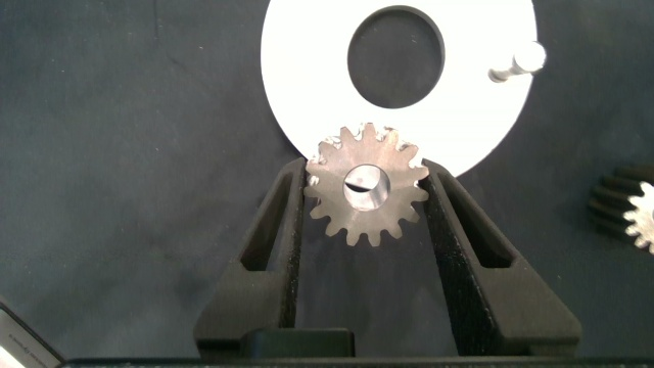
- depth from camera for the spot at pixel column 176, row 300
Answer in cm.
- That's 21.0 centimetres.
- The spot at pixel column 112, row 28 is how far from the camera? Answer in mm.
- 179 millimetres, roughly.
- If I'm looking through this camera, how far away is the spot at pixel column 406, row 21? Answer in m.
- About 0.169 metres from the camera.
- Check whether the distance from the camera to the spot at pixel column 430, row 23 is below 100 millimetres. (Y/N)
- N
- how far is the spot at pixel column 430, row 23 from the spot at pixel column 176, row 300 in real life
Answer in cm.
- Estimated: 21.9 centimetres.
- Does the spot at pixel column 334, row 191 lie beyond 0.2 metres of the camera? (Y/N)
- N
